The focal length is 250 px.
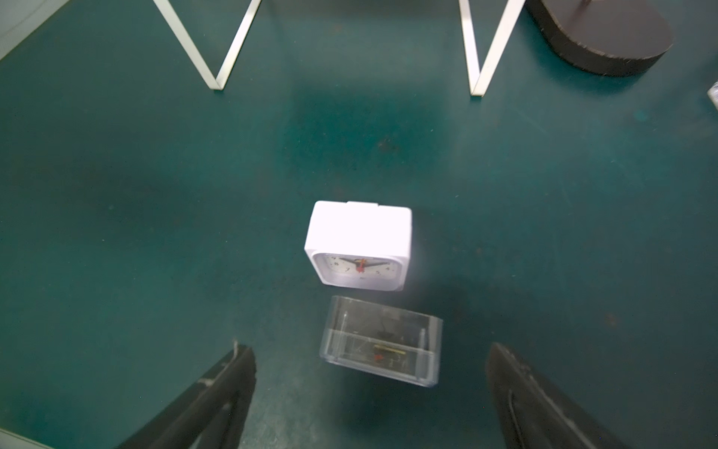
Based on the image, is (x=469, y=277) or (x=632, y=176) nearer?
(x=469, y=277)

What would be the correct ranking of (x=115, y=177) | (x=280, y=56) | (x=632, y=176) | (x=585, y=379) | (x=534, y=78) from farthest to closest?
(x=280, y=56)
(x=534, y=78)
(x=115, y=177)
(x=632, y=176)
(x=585, y=379)

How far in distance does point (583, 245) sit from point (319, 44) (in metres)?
0.349

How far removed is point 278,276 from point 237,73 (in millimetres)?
249

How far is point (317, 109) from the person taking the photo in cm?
27.5

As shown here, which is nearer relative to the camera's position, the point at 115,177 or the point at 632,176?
the point at 632,176

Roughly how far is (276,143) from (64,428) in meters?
0.243

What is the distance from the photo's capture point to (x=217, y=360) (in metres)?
0.176

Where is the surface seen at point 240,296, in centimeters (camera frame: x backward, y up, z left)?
(-19.4, -5.4, 9.4)

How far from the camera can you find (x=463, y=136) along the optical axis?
9.93 inches

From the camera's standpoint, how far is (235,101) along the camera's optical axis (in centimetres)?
28.5

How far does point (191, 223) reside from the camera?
0.222 metres

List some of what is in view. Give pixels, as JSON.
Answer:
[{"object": "clear clock", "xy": [380, 341]}]

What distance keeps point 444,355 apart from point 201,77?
378 mm

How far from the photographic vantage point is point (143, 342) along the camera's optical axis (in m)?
0.182

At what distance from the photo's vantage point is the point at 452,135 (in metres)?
0.253

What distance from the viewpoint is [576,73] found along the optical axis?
0.932 feet

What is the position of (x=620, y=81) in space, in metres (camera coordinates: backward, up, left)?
(-0.277, 0.144, -0.285)
